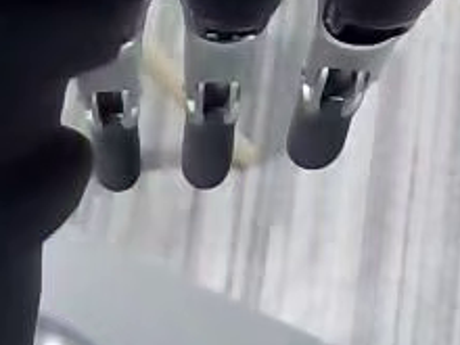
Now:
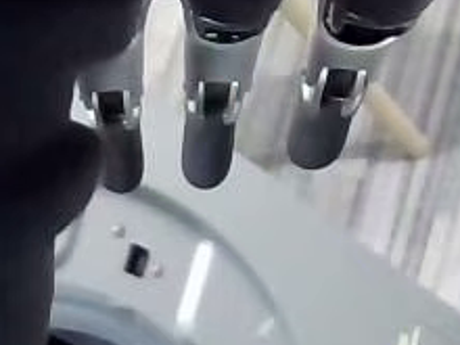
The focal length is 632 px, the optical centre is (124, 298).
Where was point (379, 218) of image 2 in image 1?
[218, 230]
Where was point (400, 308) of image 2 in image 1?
[252, 342]
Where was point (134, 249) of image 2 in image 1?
out of view
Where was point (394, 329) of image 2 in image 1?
out of view
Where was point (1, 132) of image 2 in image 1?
on the gripper
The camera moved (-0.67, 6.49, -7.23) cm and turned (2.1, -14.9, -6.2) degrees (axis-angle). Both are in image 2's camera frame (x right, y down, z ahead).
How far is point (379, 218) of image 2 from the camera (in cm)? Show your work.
Same point in image 1: (218, 230)
Lens distortion: small
Corrected for the turn = (218, 230) rotated by (-2.1, 14.9, 6.2) degrees = (402, 270)
Disparity in y = 270 - 218 = 52 px
Pixels from centre = 270 - 298 = -28 px
Depth = (focal length · move down - pixels from centre · move ahead) / disparity = (632 · 6.49 - (-28) · (-7.23)) / 52 = (4101.68 - 202.44) / 52 = 3899.24 / 52 = 75.0 cm
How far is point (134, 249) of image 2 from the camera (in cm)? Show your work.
Same point in image 1: out of view, so can't triangulate
Depth by eye ≈ 35.2 cm
